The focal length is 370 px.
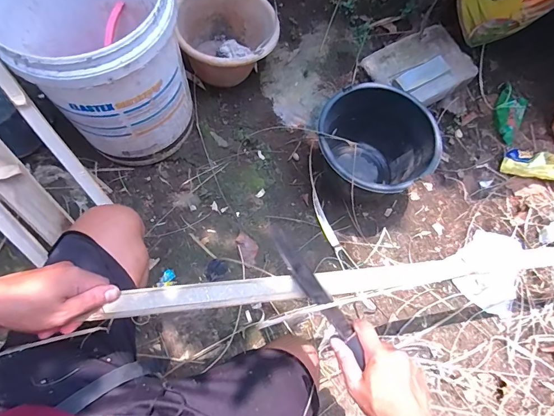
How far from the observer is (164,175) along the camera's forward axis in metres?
0.93

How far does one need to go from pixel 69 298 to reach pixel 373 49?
3.429ft

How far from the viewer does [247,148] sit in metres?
0.98

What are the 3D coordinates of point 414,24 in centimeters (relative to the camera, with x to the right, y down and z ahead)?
(42.8, -57.3, 115.9)

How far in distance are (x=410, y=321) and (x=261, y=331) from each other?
0.35m

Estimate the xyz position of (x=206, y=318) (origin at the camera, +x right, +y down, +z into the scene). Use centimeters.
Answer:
(-16.1, 24.9, 83.3)

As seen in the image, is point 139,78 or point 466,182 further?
point 466,182

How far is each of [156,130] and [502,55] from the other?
3.410 ft

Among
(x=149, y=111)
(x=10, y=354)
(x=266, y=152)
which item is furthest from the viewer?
(x=266, y=152)

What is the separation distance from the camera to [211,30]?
1.04m

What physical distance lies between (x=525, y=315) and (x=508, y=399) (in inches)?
7.92

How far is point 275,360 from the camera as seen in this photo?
68.6 cm

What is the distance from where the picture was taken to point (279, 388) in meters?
0.63

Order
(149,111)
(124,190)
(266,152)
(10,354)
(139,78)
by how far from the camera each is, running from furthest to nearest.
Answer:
(266,152)
(124,190)
(149,111)
(139,78)
(10,354)

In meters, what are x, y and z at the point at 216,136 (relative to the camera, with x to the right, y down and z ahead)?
(-0.159, -0.187, 0.966)

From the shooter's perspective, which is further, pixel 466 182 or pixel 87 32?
pixel 466 182

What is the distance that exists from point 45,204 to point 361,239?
2.392 feet

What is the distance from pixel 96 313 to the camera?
0.43 metres

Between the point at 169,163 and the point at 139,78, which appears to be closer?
the point at 139,78

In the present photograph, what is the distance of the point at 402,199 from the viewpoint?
3.315 ft

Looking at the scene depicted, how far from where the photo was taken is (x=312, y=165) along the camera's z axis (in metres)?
1.03

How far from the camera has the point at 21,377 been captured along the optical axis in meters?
0.49

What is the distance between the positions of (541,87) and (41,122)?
1.31 m
